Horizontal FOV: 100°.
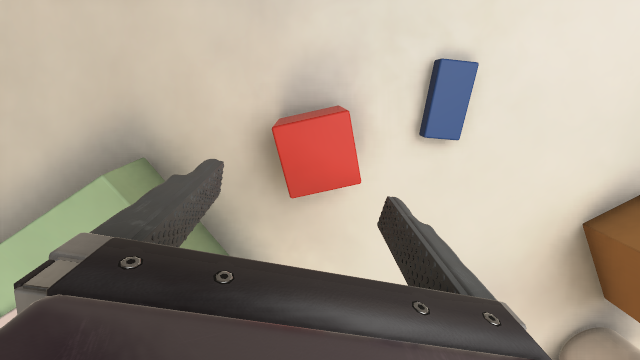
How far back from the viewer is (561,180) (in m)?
0.296

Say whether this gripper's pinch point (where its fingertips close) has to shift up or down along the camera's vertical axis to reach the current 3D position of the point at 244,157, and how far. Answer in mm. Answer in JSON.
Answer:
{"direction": "up", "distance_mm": 33}

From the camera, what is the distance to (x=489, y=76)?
0.842 feet

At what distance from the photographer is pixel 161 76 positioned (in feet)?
0.792

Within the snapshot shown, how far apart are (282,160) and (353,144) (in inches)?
2.22

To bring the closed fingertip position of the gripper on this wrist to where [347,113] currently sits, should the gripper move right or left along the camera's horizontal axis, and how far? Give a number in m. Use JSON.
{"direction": "right", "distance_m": 0.031}

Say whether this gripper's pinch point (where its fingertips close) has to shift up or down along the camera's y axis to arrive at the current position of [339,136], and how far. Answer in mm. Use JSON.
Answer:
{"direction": "up", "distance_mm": 43}

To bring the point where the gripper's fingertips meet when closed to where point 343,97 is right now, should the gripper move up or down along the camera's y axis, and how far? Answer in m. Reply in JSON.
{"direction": "up", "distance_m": 0.088}

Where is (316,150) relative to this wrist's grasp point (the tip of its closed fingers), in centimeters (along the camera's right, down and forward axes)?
(0.8, -3.3, 2.4)

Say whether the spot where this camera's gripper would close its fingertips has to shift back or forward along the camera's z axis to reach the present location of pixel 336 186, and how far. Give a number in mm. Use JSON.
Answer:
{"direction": "forward", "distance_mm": 35}

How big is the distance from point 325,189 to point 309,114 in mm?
66

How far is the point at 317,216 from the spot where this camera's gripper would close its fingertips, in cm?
11.3

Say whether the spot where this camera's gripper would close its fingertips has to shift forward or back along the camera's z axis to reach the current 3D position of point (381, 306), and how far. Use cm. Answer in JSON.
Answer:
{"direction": "back", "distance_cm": 11.7}

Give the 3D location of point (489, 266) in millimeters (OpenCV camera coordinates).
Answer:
(205, 105, 328)

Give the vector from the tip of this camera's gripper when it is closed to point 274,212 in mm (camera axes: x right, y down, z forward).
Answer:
(-38, 24, 105)

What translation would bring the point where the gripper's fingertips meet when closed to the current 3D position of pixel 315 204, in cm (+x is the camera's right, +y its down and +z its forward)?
(0.5, 1.6, 10.4)

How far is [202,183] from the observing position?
0.451ft

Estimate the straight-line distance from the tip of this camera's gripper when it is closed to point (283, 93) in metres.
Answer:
0.115

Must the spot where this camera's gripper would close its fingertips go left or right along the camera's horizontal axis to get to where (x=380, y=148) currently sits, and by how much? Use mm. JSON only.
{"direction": "right", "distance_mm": 71}

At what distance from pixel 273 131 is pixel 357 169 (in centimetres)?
7.2
